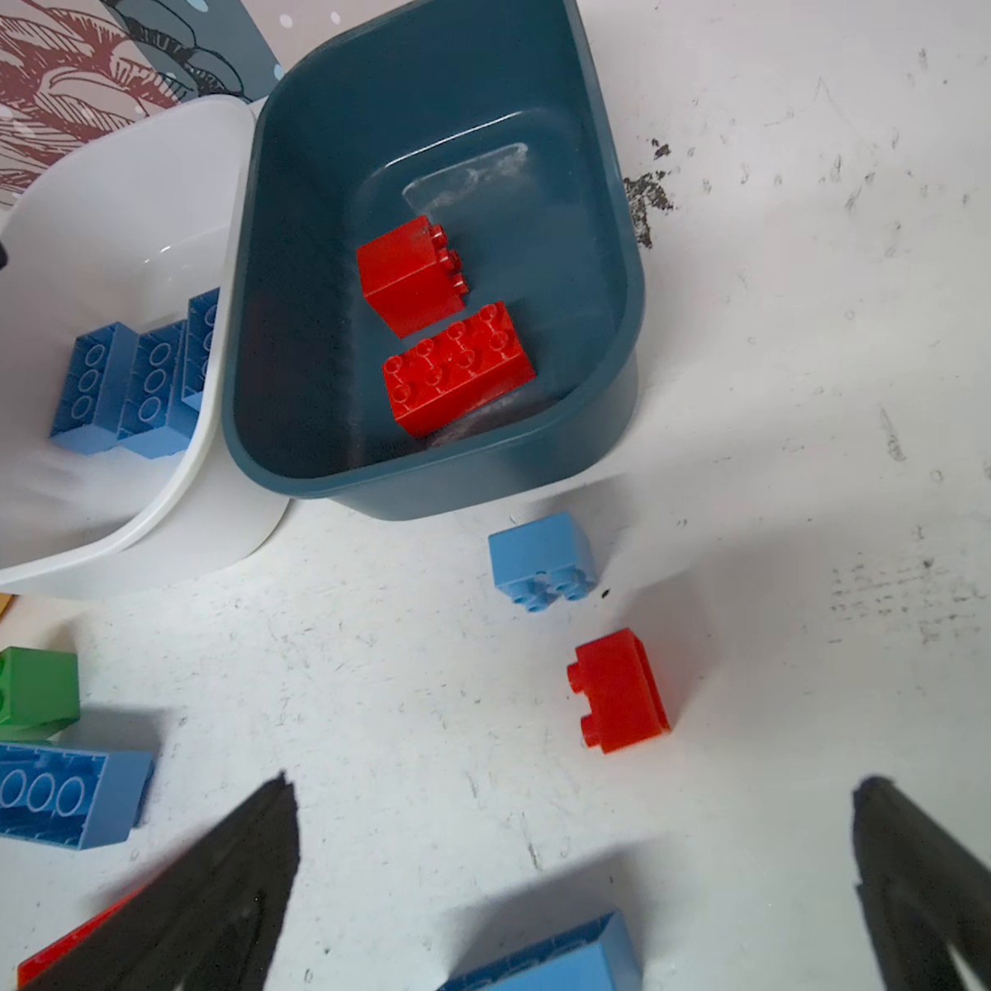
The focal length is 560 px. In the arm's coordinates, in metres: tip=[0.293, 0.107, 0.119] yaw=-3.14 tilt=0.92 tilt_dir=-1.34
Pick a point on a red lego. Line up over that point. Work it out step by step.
Red lego: at (460, 369)
Where the gripper would land: (662, 775)
Error right in the image: about -0.074 m
Error up in the image: about 0.149 m
Image right, in the arm's axes = (cos(yaw), sin(yaw)) = (cos(-3.14), sin(-3.14)) = (-1.000, -0.002)
Image up, in the arm's axes = (-sin(yaw), cos(yaw)) = (0.002, -1.000)
Move = error right * image right + error up * image up = -0.074 * (-1.000, -0.002) + 0.149 * (0.002, -1.000) = (0.074, -0.149) m
New position = tip + move = (0.293, 0.107) + (0.074, -0.149) = (0.367, -0.042) m
Length of the move = sqrt(0.074^2 + (-0.149)^2) = 0.166 m
Lined up already (within 0.02 m)? 0.166 >= 0.02, so no
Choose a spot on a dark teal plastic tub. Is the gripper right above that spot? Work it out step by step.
Dark teal plastic tub: at (438, 115)
Where the gripper would land: (662, 775)
Error right in the image: about -0.100 m
Error up in the image: about 0.314 m
Image right, in the arm's axes = (cos(yaw), sin(yaw)) = (cos(-3.14), sin(-3.14)) = (-1.000, -0.002)
Image up, in the arm's axes = (-sin(yaw), cos(yaw)) = (0.002, -1.000)
Move = error right * image right + error up * image up = -0.100 * (-1.000, -0.002) + 0.314 * (0.002, -1.000) = (0.101, -0.314) m
New position = tip + move = (0.293, 0.107) + (0.101, -0.314) = (0.394, -0.207) m
Length of the move = sqrt(0.101^2 + (-0.314)^2) = 0.330 m
Lined up (within 0.02 m)? 0.330 >= 0.02, so no
